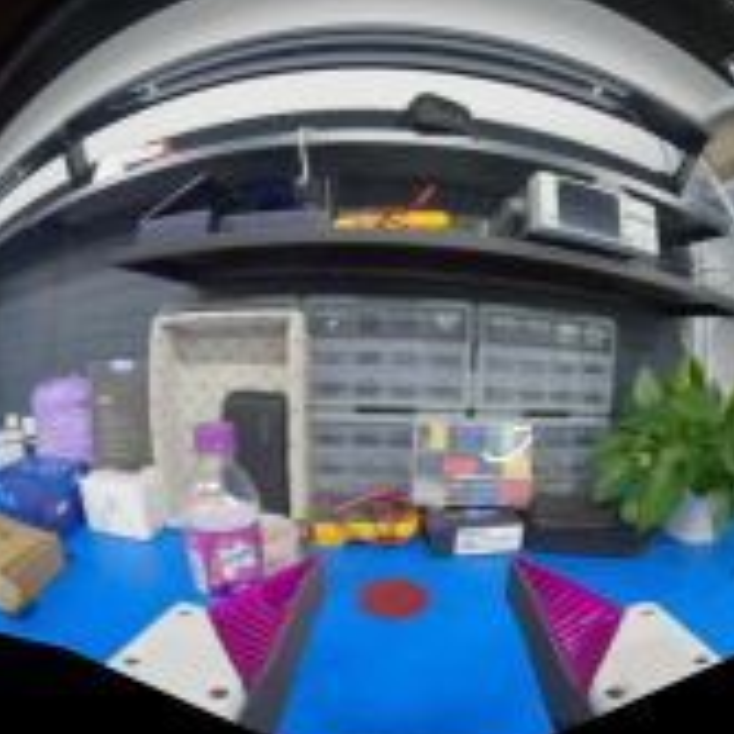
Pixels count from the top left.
Input: Is the gap between the camera and the blue table near x=410, y=679 smaller than 130 mm? Answer yes or no.
Output: no
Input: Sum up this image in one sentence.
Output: A gripper with two magenta-ribbed fingers is open over a blue work surface with a dark red disc between its fingers, and a bottle, boxes, a plant and storage drawers behind.
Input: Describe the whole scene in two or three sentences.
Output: This is a wide-angle view of a workbench with a blue top, with two gripper fingers reaching in at the bottom and a flat dark red disc between them. Behind are a purple-capped bottle, several boxes, a yellow item with red leads, clear drawer units and a leafy green plant in a white pot. Dark shelves above hold bins, another yellow item with a red lead and a light-coloured device with a screen.
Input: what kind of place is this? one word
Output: Workbench
